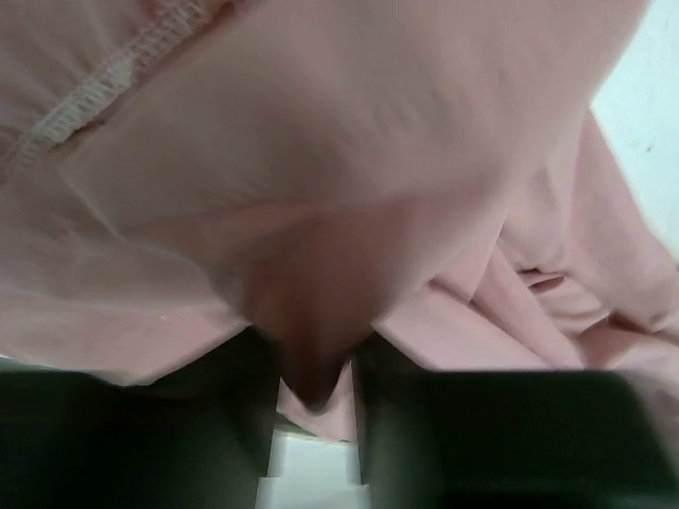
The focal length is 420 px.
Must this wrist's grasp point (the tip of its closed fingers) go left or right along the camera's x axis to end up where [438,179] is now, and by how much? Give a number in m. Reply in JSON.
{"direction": "right", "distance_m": 0.043}

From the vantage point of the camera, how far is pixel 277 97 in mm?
118

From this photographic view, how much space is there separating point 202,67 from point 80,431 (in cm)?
9.4

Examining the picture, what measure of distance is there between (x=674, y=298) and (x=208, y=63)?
0.263 m

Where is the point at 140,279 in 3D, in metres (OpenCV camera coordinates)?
(-0.070, 0.008, 0.151)

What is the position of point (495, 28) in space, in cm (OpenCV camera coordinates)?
(4.6, -6.5, 11.6)

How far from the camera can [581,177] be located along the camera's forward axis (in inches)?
6.53

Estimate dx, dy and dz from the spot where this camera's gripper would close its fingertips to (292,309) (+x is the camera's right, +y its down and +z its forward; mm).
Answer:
(-7, -1, -23)

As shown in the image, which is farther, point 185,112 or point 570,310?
point 570,310

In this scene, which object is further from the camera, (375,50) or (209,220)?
(209,220)

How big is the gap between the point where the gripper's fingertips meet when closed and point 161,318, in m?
0.080

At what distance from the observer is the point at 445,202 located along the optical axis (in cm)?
14.9

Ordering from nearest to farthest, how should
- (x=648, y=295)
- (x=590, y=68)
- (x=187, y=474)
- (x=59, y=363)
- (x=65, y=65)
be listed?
(x=187, y=474), (x=65, y=65), (x=590, y=68), (x=59, y=363), (x=648, y=295)

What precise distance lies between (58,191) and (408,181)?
0.365ft

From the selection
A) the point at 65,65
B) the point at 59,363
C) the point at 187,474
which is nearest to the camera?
the point at 187,474

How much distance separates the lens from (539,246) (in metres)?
0.187

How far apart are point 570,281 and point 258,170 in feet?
0.563

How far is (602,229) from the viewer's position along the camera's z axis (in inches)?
7.50

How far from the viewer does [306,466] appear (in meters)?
0.469

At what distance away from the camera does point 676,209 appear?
7.84 inches

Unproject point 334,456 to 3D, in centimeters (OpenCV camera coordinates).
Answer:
(0.4, 22.0, 46.1)

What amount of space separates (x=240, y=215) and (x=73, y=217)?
0.053 m

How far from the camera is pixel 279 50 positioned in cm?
10.9

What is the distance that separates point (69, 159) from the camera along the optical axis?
0.120 m

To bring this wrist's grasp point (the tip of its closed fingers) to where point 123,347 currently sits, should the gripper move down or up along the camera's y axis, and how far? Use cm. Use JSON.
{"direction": "down", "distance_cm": 2.4}

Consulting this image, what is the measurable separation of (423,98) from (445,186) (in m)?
0.033

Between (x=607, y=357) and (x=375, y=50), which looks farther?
(x=607, y=357)
